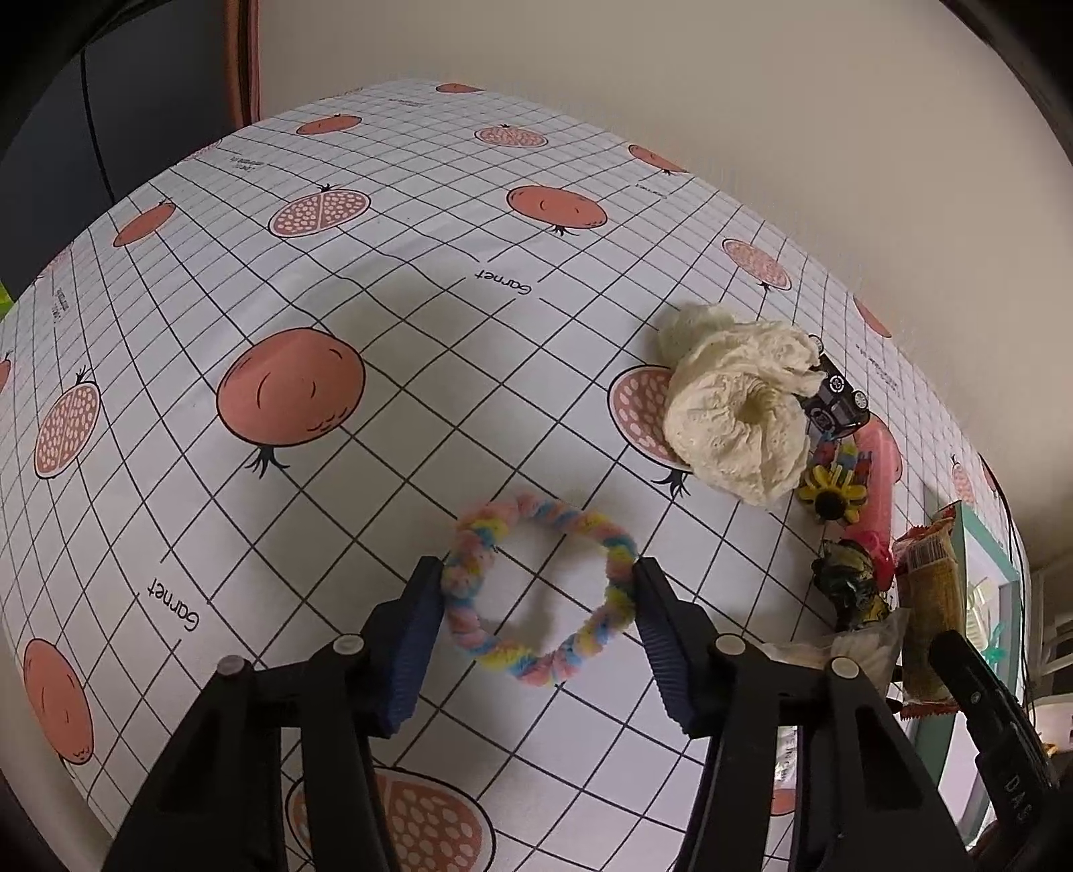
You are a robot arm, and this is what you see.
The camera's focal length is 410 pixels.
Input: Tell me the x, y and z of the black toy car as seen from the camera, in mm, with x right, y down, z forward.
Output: 175, -30, 191
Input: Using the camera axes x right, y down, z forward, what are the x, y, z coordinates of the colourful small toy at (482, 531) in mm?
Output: -16, 21, 125
